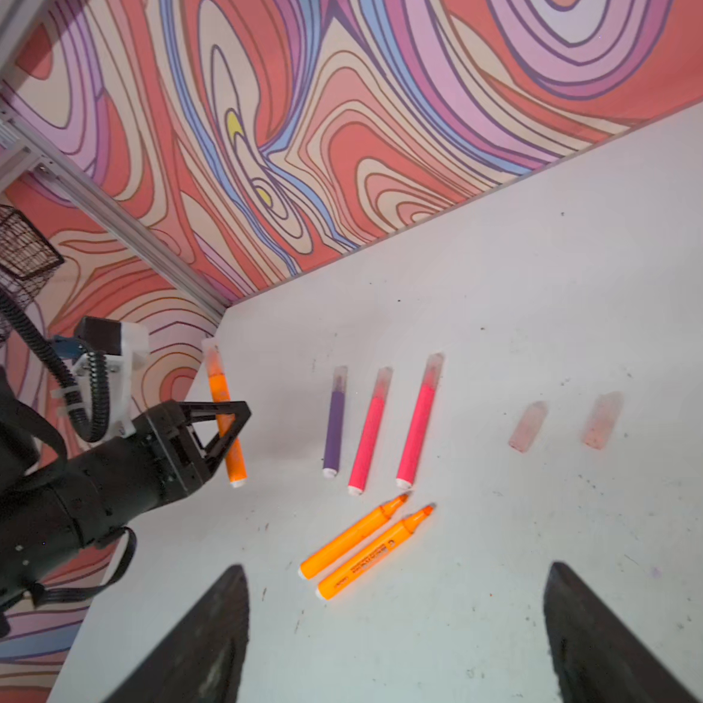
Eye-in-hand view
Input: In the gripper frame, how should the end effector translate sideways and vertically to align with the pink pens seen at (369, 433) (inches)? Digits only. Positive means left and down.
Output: (+0.7, +6.7)
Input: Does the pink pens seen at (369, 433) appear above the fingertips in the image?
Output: yes
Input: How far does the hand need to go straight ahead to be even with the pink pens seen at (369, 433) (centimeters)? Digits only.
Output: 28.0
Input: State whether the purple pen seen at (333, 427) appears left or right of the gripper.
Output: left
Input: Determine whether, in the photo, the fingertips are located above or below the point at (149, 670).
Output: above
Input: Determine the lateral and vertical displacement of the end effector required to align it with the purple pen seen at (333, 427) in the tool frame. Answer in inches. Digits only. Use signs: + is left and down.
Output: (+2.3, +7.2)
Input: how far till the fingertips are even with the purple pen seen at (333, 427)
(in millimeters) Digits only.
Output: 309
